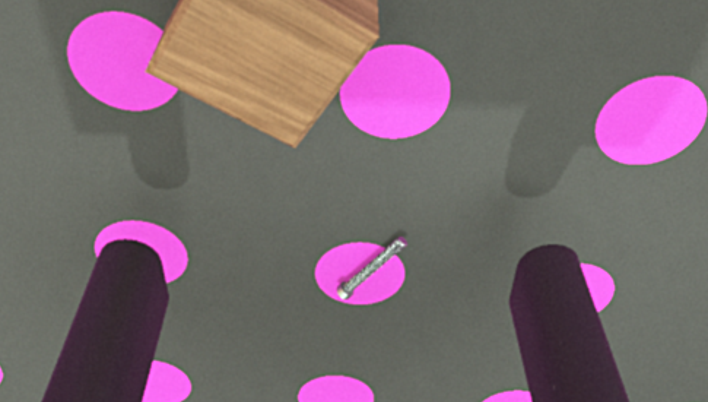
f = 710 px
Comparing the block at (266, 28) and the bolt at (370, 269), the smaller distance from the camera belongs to the block.
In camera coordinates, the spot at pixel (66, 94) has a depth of 155 mm.
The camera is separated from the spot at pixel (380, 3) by 141 mm.
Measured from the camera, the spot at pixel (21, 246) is 187 mm away.
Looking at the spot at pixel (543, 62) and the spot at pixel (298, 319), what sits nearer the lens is the spot at pixel (543, 62).
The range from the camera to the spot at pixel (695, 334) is 209 mm.
